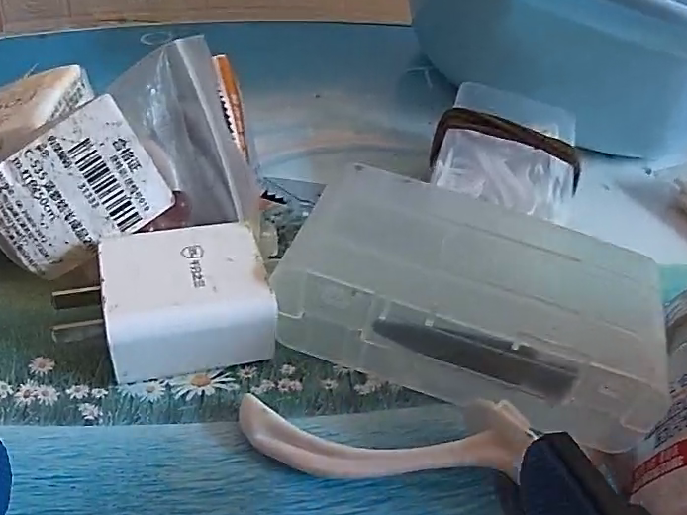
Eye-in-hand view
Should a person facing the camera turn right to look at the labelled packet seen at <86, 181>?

Yes.

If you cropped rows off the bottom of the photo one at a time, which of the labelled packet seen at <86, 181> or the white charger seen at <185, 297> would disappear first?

The white charger.

